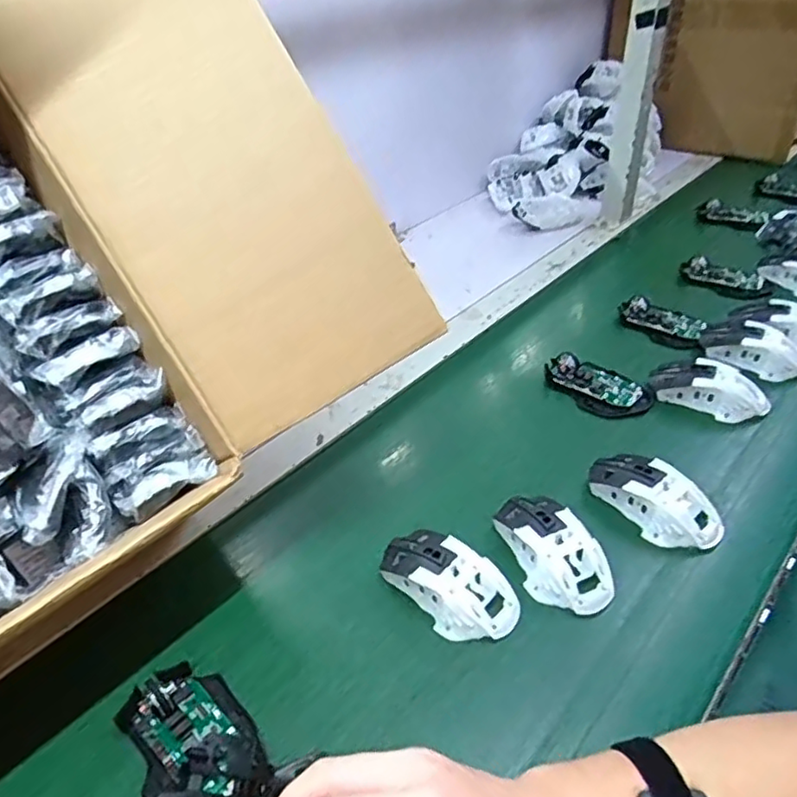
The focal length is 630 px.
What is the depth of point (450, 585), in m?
0.479
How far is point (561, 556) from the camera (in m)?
0.497
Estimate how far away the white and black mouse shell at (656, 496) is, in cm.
55.1
